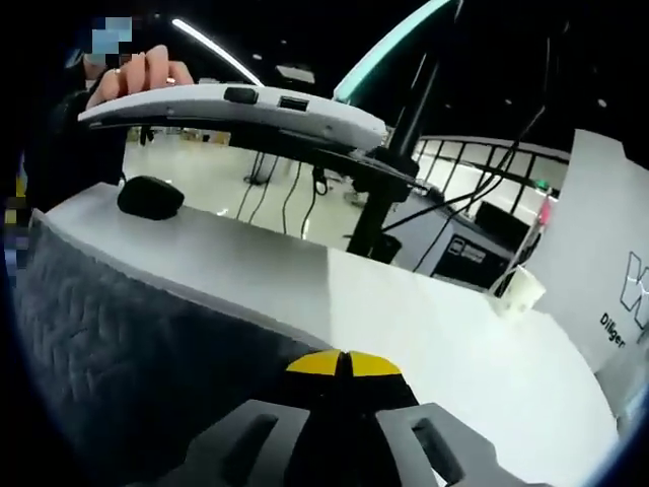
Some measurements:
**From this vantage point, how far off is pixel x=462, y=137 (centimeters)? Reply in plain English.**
Along the camera's viewing axis, pixel x=462, y=137 is 356.8 cm out.

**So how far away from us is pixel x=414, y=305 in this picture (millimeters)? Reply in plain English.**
Seen from the camera, pixel x=414, y=305 lies at a depth of 211 mm.

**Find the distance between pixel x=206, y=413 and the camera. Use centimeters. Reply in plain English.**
Pixel x=206, y=413 lies at roughly 6.5 cm from the camera.

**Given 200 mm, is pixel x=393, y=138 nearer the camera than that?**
no

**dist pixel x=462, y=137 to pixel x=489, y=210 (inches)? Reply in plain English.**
As the crow flies, pixel x=462, y=137 to pixel x=489, y=210 is 83.5 in.

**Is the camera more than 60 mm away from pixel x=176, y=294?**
yes

